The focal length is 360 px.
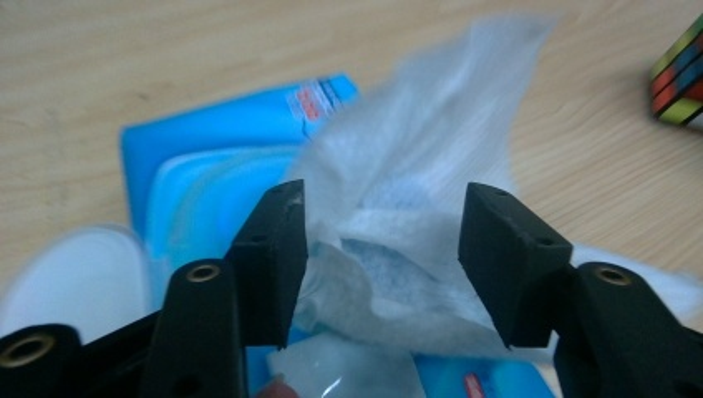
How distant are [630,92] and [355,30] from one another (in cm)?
22.6

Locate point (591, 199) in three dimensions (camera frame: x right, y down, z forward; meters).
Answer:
(0.149, 0.001, 0.220)

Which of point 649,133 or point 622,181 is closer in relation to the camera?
point 622,181

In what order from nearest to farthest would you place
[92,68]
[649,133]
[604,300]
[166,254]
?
1. [604,300]
2. [166,254]
3. [649,133]
4. [92,68]

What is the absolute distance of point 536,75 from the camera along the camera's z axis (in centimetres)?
28.5

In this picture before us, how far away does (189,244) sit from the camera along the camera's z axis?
0.410 ft

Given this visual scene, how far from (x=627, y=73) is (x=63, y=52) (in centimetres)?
46.2

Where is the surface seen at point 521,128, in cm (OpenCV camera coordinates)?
(12.1, -4.9, 25.2)

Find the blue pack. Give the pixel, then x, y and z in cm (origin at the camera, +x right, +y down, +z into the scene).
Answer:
[189,166], at (-6.5, -1.3, 14.6)

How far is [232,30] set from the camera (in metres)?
0.315

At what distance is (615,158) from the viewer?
238 mm

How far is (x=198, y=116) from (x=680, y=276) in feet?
0.861

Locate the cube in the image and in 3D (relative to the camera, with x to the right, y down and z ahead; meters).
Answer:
(680, 75), at (0.224, -0.084, 0.242)

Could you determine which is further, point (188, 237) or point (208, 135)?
point (208, 135)

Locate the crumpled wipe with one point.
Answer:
(415, 158)

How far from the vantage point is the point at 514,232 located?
0.247 feet

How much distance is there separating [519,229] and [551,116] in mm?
224

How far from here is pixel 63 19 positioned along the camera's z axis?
1.057ft

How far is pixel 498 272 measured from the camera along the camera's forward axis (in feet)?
0.266

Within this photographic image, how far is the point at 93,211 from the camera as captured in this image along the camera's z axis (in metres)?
0.211
